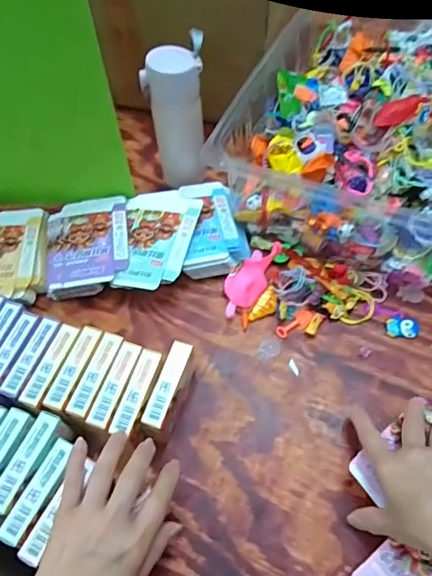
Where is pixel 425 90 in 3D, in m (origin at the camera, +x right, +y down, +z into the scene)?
(0.273, -0.257, 0.592)

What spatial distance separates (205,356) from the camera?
54.7 cm

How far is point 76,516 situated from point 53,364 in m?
0.166

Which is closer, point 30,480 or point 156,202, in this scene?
point 30,480

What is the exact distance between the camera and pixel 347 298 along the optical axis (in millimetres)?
569

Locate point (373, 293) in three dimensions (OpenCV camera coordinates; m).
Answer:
(0.203, 0.007, 0.584)

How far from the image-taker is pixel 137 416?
1.460 ft

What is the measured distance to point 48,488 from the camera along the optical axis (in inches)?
16.22

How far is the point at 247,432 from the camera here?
1.634 ft

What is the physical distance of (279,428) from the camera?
1.638 feet

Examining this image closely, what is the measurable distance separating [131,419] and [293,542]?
0.197 m

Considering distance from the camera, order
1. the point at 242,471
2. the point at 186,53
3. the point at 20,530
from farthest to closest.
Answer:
the point at 186,53 → the point at 242,471 → the point at 20,530

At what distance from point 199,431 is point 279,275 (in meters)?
0.226

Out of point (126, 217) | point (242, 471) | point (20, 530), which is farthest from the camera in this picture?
point (126, 217)

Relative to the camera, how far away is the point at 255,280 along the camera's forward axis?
22.66 inches

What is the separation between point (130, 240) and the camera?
59.5cm

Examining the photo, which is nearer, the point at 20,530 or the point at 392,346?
the point at 20,530

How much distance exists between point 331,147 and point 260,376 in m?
0.312

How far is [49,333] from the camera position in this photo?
0.491m

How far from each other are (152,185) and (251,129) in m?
0.188

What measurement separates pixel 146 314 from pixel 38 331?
0.136 m

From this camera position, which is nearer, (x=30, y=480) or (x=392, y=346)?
(x=30, y=480)

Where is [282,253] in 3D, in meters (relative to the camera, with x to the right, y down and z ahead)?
(0.091, -0.047, 0.619)
